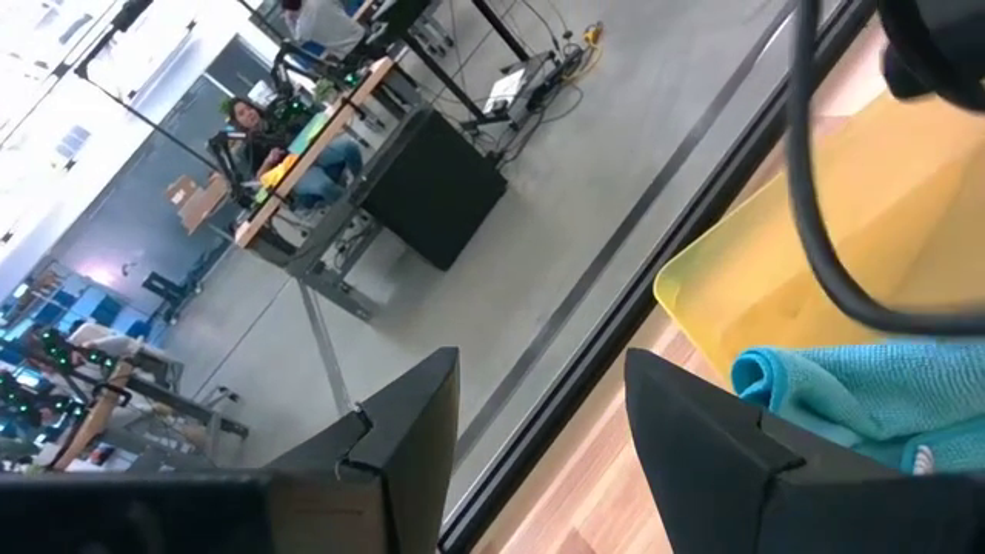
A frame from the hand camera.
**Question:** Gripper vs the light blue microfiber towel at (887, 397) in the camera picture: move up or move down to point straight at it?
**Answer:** down

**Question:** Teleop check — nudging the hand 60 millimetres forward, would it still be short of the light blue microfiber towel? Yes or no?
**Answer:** yes

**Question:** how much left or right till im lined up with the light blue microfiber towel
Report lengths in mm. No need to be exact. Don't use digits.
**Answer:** right by one hundred fifty-one millimetres

